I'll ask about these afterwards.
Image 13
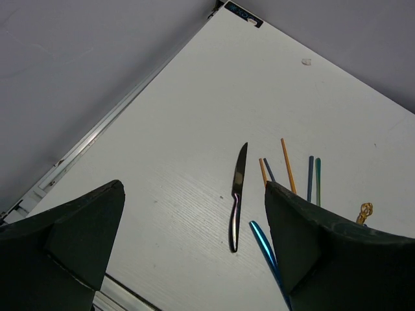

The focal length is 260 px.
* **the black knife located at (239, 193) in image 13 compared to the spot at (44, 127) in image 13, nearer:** spot at (44, 127) in image 13
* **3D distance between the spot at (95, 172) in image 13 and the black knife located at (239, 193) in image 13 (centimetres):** 26.4
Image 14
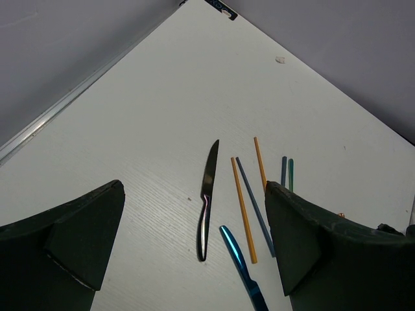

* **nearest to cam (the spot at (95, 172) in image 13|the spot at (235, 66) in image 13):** spot at (95, 172) in image 13
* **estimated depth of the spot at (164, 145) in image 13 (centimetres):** 49.5
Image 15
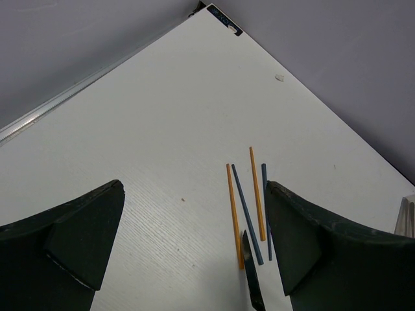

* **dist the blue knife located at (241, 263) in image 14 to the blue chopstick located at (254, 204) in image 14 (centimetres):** 10.4
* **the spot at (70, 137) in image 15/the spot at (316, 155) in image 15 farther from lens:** spot at (316, 155) in image 15
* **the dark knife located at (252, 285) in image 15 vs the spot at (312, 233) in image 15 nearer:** spot at (312, 233) in image 15
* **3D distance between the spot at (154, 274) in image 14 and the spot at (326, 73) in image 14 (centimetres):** 62.8
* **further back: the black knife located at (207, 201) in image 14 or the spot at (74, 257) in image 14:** black knife located at (207, 201) in image 14
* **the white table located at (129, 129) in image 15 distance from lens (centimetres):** 43.9
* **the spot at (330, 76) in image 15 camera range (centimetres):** 65.4
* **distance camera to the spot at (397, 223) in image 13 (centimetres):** 52.7
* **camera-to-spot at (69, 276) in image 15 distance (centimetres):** 9.1
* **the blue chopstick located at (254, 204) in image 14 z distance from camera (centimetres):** 45.7
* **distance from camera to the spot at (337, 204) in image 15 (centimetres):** 56.8
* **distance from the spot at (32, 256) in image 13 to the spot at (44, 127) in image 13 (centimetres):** 39.8
